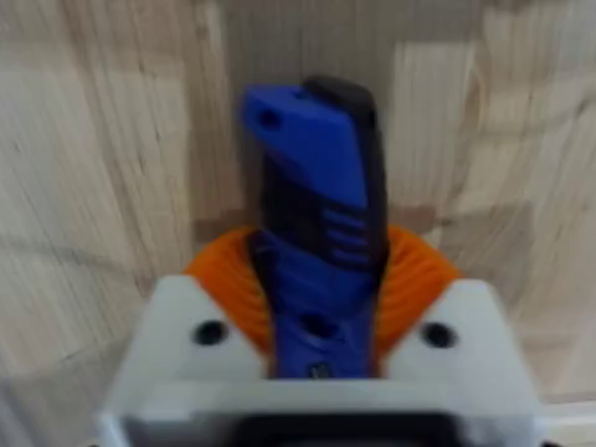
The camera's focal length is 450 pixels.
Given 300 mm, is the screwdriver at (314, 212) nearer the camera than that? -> yes
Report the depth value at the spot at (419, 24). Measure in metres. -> 0.153 m
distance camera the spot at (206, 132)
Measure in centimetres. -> 17.1 cm
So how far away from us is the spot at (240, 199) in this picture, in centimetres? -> 18.8 cm
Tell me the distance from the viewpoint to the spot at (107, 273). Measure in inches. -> 8.1 in
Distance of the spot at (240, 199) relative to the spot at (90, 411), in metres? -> 0.163 m
